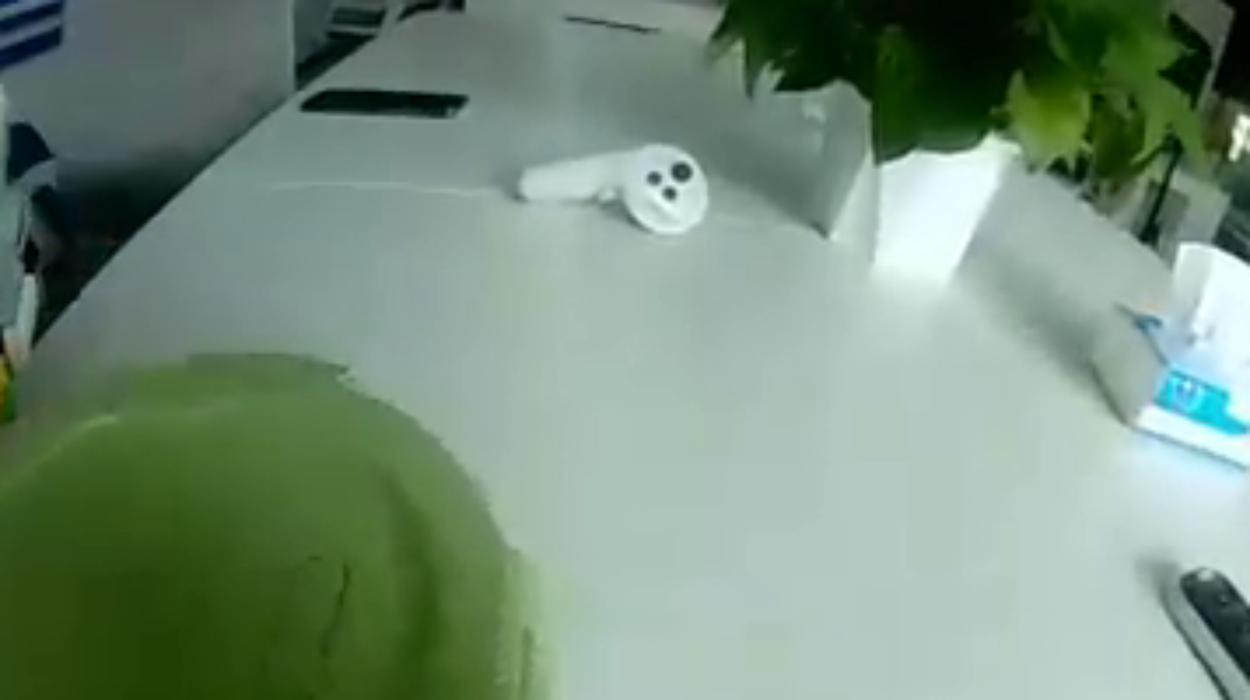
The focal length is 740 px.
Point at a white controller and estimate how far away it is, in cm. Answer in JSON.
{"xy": [660, 180], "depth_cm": 48.7}
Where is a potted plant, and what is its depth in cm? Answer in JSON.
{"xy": [971, 47], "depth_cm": 36.7}
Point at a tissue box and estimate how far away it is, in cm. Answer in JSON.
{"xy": [1220, 421], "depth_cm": 39.1}
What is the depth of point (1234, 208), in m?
3.01
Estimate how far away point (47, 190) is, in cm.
104.9
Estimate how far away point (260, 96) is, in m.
1.12
